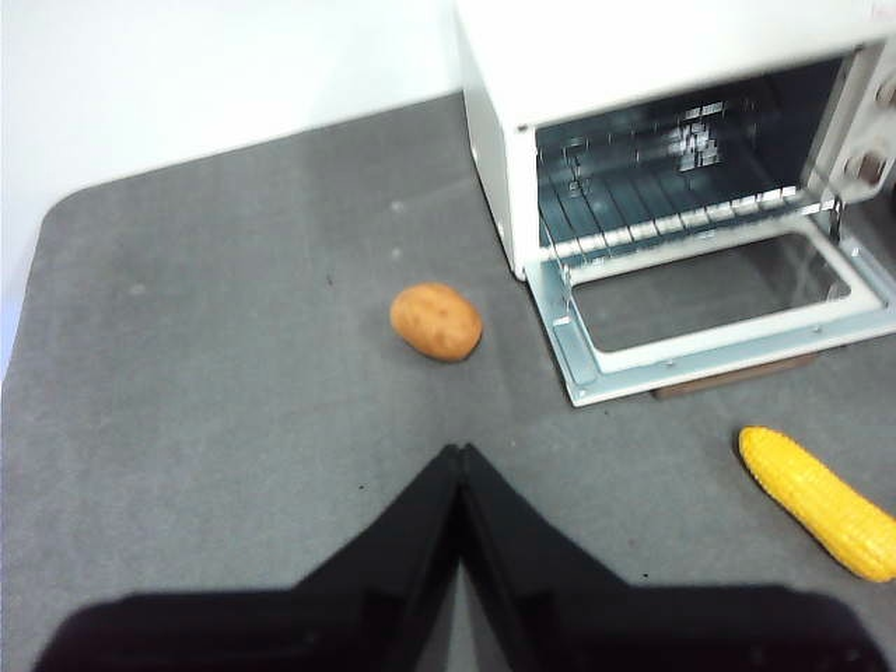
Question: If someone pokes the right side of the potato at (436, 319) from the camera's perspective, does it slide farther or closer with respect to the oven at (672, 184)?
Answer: farther

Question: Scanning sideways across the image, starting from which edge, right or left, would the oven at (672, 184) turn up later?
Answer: left

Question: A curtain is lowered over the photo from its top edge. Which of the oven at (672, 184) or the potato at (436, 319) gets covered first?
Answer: the oven

